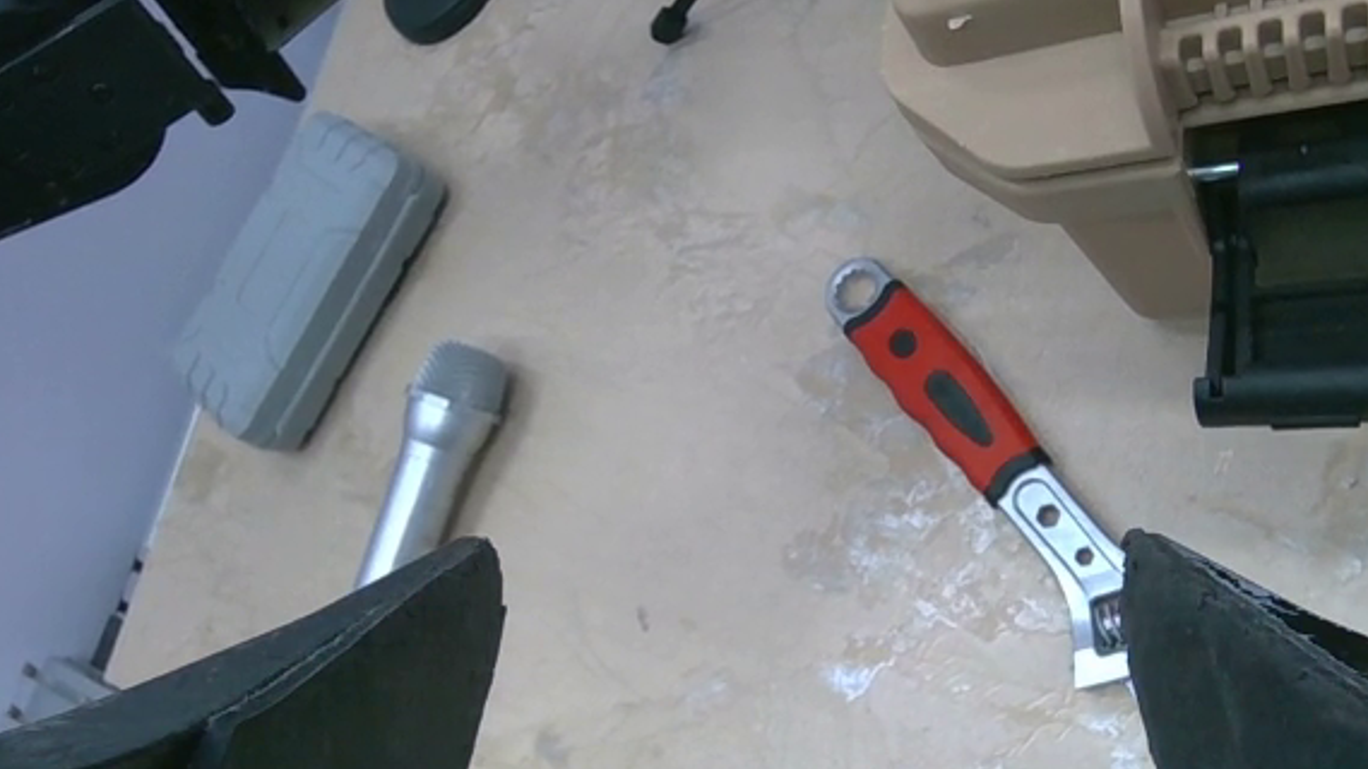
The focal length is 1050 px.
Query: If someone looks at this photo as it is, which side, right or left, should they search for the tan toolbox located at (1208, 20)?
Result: Right
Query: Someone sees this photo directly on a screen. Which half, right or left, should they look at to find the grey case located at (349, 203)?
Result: Left
